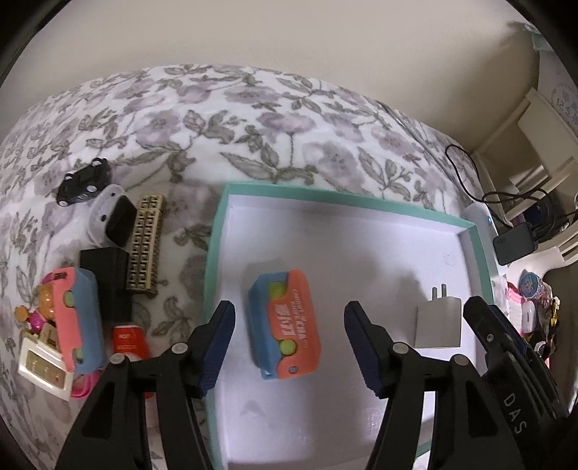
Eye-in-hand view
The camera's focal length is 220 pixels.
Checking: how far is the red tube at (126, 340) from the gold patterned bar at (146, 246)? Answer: 6.9 cm
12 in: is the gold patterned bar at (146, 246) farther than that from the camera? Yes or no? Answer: No
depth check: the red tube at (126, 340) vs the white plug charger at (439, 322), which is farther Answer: The white plug charger
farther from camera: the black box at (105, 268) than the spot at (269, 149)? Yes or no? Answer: No
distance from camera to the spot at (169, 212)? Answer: 16.5 cm
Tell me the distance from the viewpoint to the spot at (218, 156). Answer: 19.2 cm
